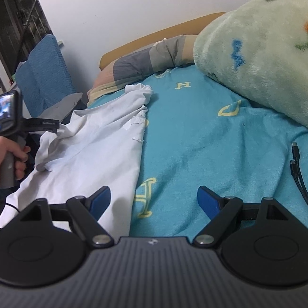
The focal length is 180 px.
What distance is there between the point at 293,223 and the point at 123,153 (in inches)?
8.51

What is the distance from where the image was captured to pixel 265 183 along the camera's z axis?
0.411 feet

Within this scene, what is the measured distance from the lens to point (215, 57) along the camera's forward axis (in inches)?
11.43

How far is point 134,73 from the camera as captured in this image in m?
0.64

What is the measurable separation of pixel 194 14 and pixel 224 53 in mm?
829

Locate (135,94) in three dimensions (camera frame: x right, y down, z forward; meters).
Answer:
(-0.043, -0.136, 0.386)

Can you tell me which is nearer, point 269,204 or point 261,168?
point 269,204

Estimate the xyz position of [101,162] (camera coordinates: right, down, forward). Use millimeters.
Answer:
(-78, 13, 254)

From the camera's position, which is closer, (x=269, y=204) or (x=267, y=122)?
(x=269, y=204)

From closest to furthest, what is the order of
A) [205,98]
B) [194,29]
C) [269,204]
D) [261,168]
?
[269,204]
[261,168]
[205,98]
[194,29]

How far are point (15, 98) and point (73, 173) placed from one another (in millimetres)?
178

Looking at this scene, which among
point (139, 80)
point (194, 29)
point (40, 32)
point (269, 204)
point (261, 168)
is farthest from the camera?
point (40, 32)

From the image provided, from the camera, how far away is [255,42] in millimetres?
189

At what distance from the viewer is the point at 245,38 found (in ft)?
0.67

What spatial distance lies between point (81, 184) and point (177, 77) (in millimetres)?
441

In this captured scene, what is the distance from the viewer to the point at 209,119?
0.27m

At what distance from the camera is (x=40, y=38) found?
1.06 meters

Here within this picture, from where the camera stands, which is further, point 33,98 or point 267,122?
point 33,98

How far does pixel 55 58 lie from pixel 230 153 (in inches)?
45.94

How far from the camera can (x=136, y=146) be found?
248 millimetres

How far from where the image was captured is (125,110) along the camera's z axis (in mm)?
376

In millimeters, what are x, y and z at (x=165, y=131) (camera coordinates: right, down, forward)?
(19, -37, 283)

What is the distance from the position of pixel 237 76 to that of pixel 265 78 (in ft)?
0.23
